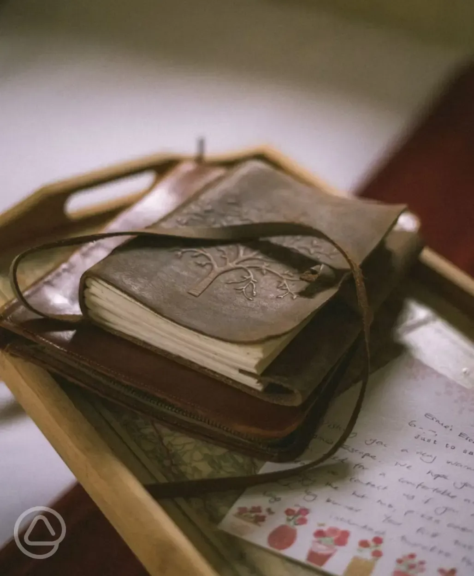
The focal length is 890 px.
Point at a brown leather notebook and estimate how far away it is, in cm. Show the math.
Location: (234, 278)
Edges: (105, 328), (402, 206)
Apparent size = √((402 - 105)² + (328 - 206)²) = 321 px
Actual size ≈ 17.0 cm
Depth = focal length · actual size / apparent size = 890 · 17.0 / 321 = 47.1 cm
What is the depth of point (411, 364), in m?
0.518
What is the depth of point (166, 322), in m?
0.452
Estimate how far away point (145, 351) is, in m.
0.474
